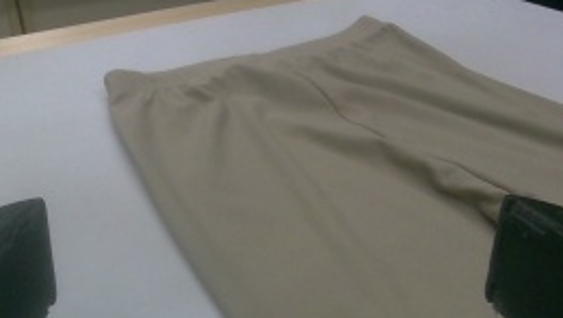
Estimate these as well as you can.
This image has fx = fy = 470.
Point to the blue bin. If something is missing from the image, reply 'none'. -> none
